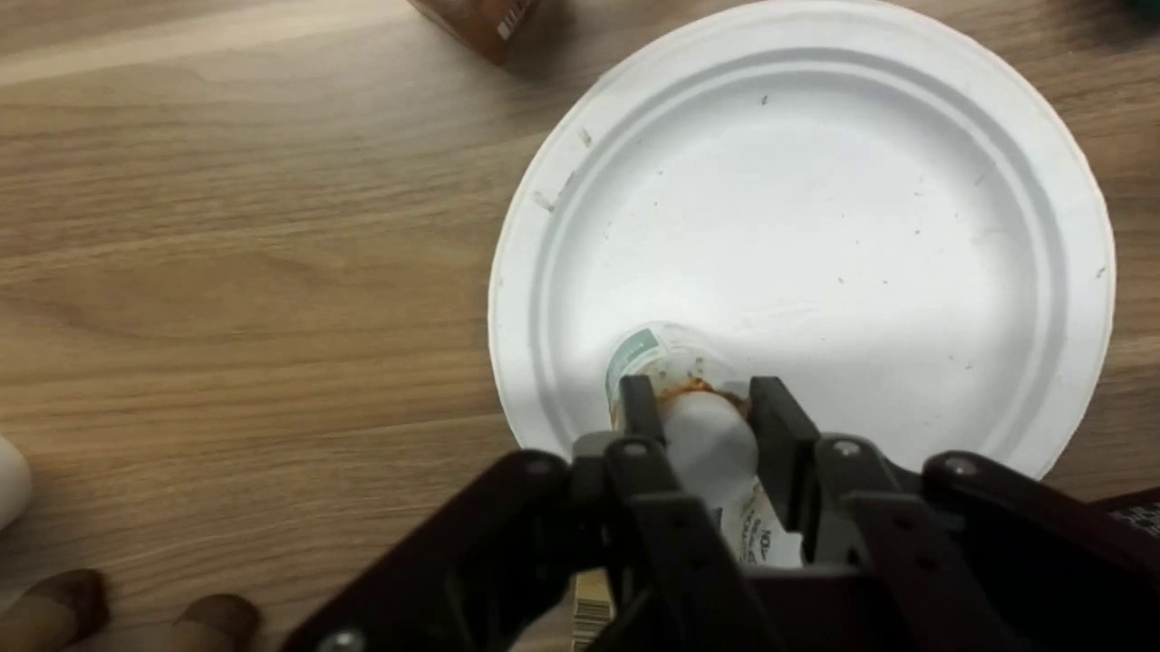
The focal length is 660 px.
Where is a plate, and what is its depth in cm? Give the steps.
Pixel: (843, 208)
Endpoints: (505, 219), (1115, 246)
Size in the image = sqrt((1115 - 505)^2 + (246 - 219)^2) = 611 px
Real size: about 20.8 cm
Depth = focal length * real size / size in the image = 660 * 20.8 / 611 = 22.5 cm
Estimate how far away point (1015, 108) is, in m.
0.218
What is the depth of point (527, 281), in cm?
23.9
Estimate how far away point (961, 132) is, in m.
0.227
